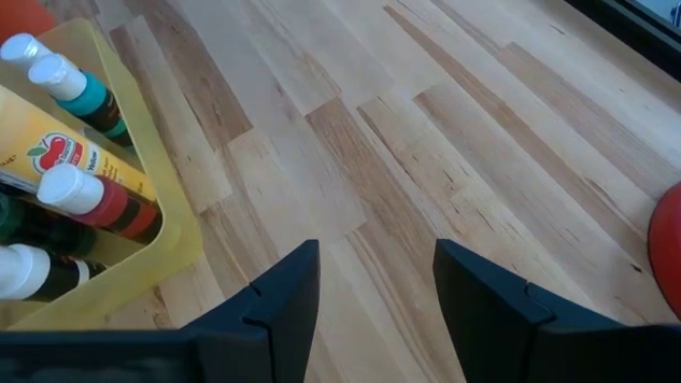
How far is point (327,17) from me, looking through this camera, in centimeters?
Approx. 36.8 cm
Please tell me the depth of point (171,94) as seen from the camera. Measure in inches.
Approx. 14.2 in
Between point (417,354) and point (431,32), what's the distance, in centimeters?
Approx. 29.0 cm
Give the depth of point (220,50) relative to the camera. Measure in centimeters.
Approx. 37.5 cm
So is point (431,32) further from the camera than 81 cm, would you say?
No
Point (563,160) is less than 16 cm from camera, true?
No
